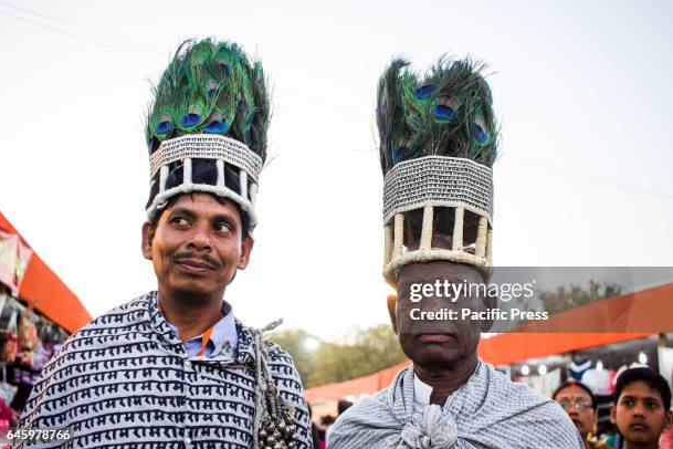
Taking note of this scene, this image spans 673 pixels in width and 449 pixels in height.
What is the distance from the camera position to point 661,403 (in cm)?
492

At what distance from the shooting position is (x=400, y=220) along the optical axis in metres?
3.38

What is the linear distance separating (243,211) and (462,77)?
1239 mm

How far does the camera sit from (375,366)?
147ft

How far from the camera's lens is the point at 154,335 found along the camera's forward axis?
299 cm

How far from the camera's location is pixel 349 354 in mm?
46876

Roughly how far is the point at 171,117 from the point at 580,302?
6113 mm

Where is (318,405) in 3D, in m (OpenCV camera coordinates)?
(-0.39, 3.98, 16.22)

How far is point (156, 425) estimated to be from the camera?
277 cm

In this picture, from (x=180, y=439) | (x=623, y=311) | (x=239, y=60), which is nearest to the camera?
(x=180, y=439)

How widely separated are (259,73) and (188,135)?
56cm

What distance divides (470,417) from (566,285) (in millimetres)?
5137

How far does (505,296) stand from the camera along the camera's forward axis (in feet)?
11.9

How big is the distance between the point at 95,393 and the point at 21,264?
3751 millimetres

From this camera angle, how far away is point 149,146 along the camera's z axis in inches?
137

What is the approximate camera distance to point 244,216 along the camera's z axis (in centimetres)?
322

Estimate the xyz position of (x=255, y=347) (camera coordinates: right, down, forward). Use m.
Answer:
(-0.34, 0.52, 3.12)

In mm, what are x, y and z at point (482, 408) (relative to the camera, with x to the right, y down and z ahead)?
(601, 758, 3034)

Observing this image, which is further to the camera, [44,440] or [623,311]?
[623,311]

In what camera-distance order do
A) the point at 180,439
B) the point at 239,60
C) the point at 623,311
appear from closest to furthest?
1. the point at 180,439
2. the point at 239,60
3. the point at 623,311

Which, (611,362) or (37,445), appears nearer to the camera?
(37,445)

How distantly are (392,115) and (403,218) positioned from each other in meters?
0.55

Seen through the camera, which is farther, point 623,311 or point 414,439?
point 623,311
